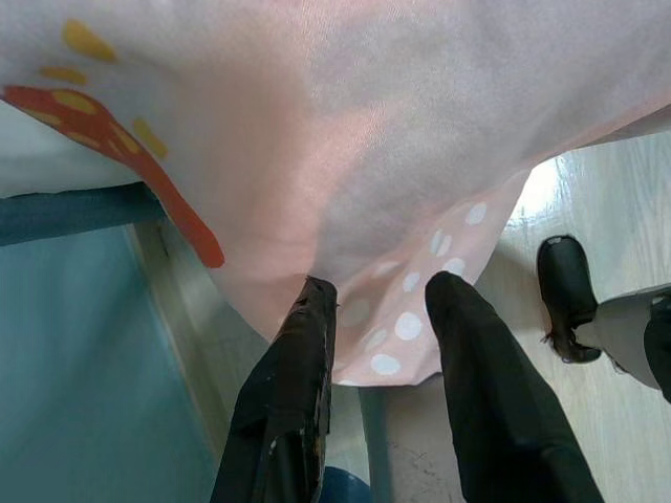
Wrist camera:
Prompt: Find the distance between pixel <232, 234> and the camera.
Options: 11 cm | 29 cm | 18 cm | 47 cm
Response: 11 cm

Prompt: Find the distance between pixel <651, 270> and the camera.
Options: 62 cm | 40 cm
Response: 62 cm

Prompt: Find the distance between pixel <21, 326> and the camera.
Options: 42 cm | 23 cm
Response: 42 cm

Prompt: Find the distance between pixel <649, 150> and the camera.
Options: 59 cm | 15 cm | 24 cm | 38 cm
Response: 59 cm

Prompt: Find the distance between pixel <40, 211> and the camera.
Options: 36 cm | 77 cm
Response: 36 cm

Prompt: Find the distance between pixel <513, 145> and the camera.
Options: 9 cm | 21 cm | 45 cm | 98 cm
Response: 9 cm

Prompt: Pixel <618, 169> is how far from the camera?
Options: 29 cm | 60 cm
Response: 60 cm

Prompt: Please determine how far apart pixel <649, 150> and pixel <618, 169> are.
Options: 8 cm | 5 cm | 14 cm | 3 cm
Response: 5 cm

